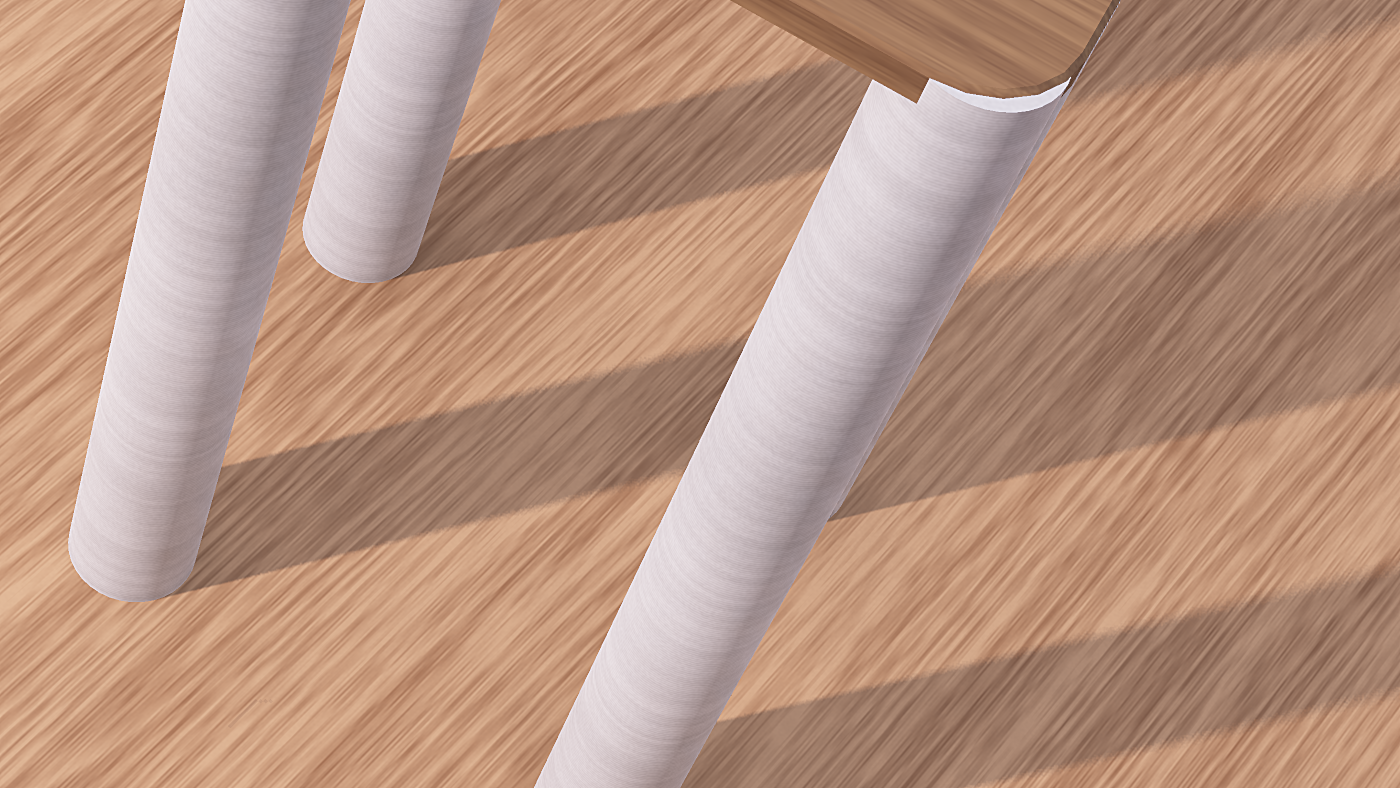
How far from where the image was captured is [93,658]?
2.282 feet

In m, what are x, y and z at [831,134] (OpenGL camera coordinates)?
(0.031, 0.060, -0.820)

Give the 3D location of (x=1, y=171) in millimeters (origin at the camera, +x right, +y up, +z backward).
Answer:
(-150, 48, -754)

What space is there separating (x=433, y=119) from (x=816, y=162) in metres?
0.127

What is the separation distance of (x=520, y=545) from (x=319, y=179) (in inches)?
3.52

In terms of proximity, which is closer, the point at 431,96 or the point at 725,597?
the point at 725,597

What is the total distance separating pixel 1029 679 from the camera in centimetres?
75.0

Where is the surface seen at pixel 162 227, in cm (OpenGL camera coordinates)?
(-9.3, 2.9, -60.8)

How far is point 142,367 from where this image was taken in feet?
2.101

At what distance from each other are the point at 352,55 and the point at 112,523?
109mm

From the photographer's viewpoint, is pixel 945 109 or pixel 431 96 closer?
pixel 945 109

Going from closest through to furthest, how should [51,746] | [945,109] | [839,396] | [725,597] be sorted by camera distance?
[945,109], [839,396], [725,597], [51,746]

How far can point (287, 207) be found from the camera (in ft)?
1.992

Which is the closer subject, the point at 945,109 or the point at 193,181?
the point at 945,109

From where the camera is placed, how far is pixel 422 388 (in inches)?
29.58

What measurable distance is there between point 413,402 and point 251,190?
16.0 cm

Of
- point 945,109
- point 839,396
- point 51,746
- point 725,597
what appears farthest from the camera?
point 51,746

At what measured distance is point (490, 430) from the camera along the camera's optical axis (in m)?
0.750

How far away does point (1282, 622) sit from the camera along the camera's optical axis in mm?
776

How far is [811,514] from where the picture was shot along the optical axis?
0.592 m

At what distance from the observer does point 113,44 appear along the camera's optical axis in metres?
0.780

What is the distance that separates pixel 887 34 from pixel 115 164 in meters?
0.302

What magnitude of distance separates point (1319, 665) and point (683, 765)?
174 mm
